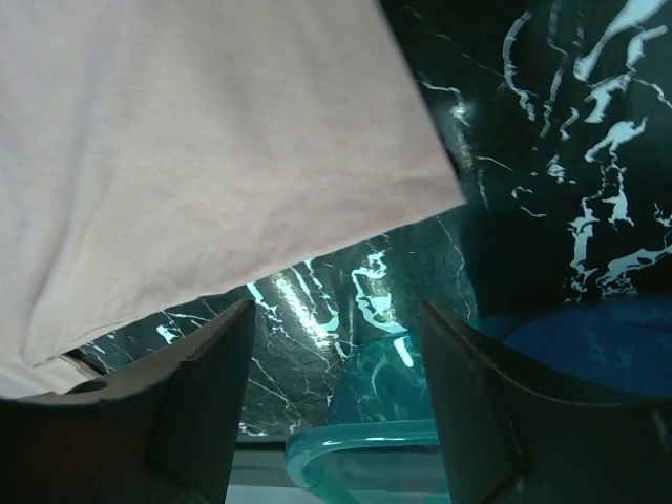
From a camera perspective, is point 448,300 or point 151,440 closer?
point 151,440

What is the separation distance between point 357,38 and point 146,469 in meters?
0.151

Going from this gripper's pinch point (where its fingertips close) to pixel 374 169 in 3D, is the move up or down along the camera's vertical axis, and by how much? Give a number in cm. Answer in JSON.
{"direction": "up", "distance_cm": 6.0}

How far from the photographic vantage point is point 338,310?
272 mm

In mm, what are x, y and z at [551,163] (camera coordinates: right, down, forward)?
(92, -41, 178)

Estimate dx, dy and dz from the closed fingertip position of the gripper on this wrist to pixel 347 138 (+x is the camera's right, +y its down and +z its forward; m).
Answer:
(0.005, -0.072, 0.034)

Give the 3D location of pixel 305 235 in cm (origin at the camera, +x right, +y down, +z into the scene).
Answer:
(-1.9, -1.1, 22.7)

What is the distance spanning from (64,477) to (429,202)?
177 millimetres

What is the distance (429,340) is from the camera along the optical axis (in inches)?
5.29

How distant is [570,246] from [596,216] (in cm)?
2.0

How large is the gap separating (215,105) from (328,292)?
12.9 centimetres

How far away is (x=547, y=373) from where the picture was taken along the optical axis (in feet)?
0.274

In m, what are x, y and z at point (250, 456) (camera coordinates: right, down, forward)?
(-0.109, 0.242, 0.496)

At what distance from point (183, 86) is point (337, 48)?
0.228ft

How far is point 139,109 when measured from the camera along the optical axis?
0.187m

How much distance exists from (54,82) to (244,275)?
13.6cm

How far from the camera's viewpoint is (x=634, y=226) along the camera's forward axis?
0.640 ft

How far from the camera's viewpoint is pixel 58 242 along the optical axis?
0.844 ft

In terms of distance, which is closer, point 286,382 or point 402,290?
point 402,290

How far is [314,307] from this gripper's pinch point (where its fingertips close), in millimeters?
126

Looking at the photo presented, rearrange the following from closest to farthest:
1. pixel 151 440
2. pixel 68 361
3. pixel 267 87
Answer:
pixel 151 440
pixel 267 87
pixel 68 361

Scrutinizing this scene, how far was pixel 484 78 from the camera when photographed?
157 millimetres

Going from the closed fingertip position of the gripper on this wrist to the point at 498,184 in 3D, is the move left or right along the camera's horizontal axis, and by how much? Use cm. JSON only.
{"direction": "right", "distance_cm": 7.5}

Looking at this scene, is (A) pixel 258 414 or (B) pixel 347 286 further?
(A) pixel 258 414

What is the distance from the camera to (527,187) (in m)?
0.188

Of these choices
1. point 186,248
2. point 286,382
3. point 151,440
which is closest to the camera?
point 151,440

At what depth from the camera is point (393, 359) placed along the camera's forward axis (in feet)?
0.961
